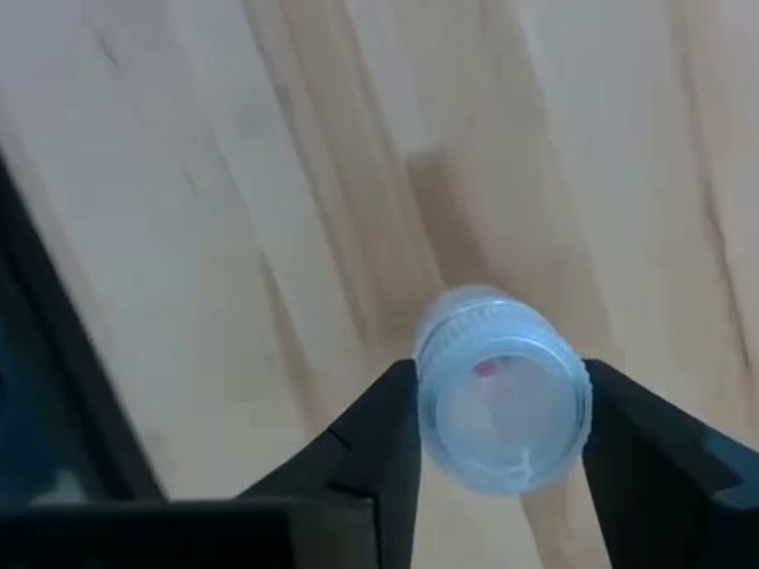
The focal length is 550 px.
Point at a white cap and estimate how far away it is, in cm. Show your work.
Location: (504, 395)
Edge pixels: (418, 390), (590, 390)
Size in the image = 590 - 418 = 172 px
Physical size ≈ 3.0 cm
Distance = focal length · physical size / size in the image = 550 · 3.0 / 172 = 9.6 cm
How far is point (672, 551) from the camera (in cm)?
6.8
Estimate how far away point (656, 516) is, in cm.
7.2
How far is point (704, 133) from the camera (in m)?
0.159
